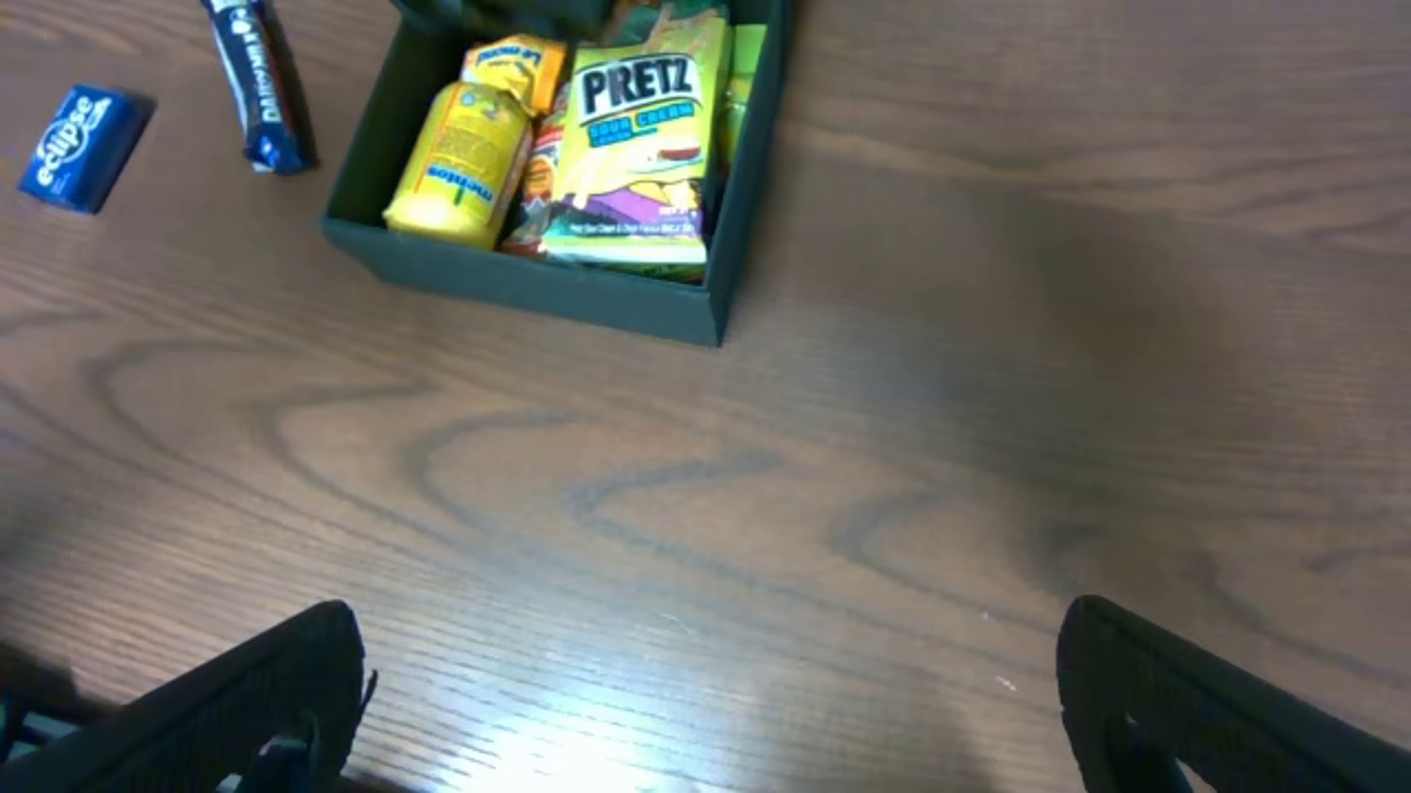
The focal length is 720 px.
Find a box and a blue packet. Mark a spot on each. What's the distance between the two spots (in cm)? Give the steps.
Box: at (669, 309), depth ≈ 35.1 cm
Blue packet: at (100, 120), depth ≈ 43.9 cm
Gap across the image ≈ 37.9 cm
Depth gap = 43.9 - 35.1 = 8.8 cm
Straight-line distance = √(gap across the image² + depth gap²) = √(37.9² + 8.8²) = 38.9 cm
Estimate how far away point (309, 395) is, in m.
0.406
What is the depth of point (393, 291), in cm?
41.8
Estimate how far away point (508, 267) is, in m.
0.347
